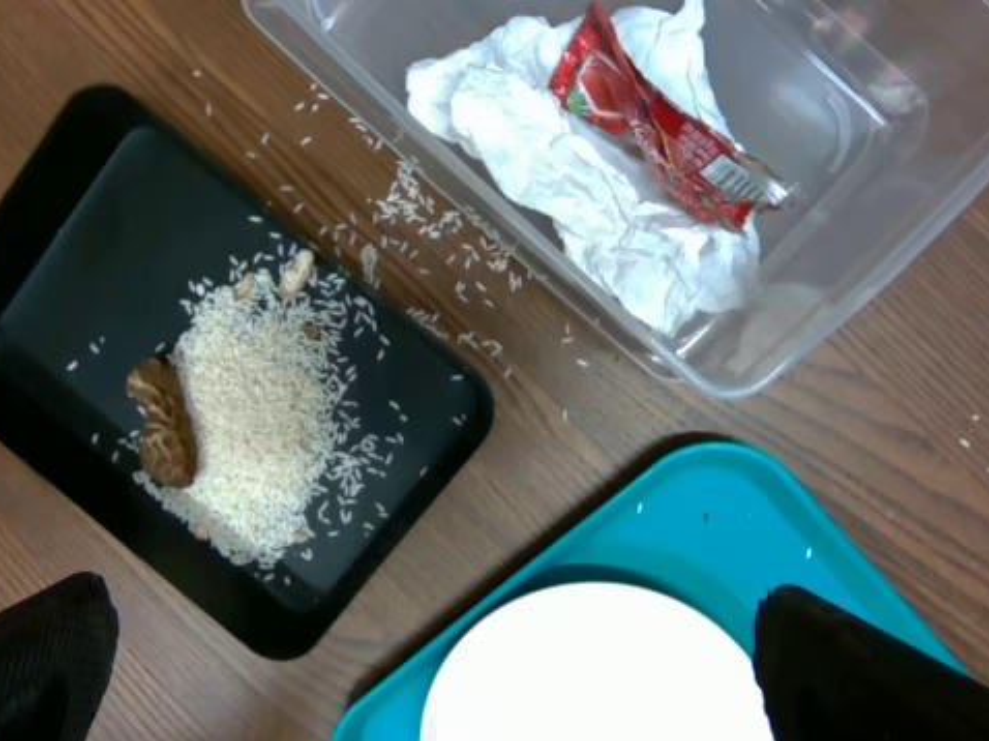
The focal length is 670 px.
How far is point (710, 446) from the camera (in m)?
0.342
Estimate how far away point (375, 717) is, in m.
0.378
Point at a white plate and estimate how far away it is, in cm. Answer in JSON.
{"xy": [594, 663], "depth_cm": 36.1}
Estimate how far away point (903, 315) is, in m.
0.343
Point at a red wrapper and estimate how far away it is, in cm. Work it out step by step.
Location: (714, 179)
Edges: (570, 45), (747, 216)
Apparent size = √((747 - 570)² + (216 - 45)²) = 246 px
True size ≈ 11.6 cm
Distance = focal length × true size / apparent size = 670 × 11.6 / 246 = 31.6 cm
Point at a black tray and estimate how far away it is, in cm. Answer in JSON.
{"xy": [121, 224], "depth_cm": 37.5}
